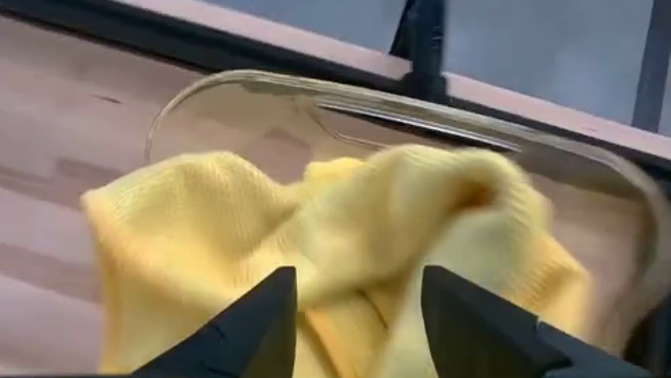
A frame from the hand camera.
From this vantage point, how far off is pixel (191, 49)? (in cm) Answer in a sentence. That's 24.9 cm.
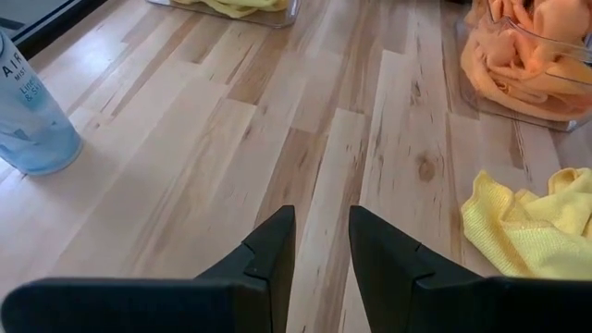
From this vantage point, how far off is pixel (311, 318)? (in cm) Answer in a sentence. That's 22.6 cm.
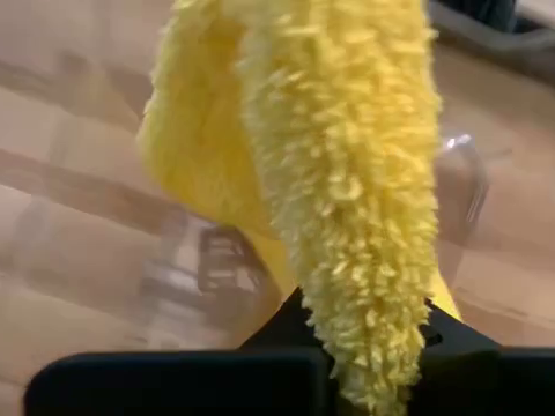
From this vantage point, how far off is pixel (1, 210)? (in cm) Answer in a sentence. That's 19.4 cm.
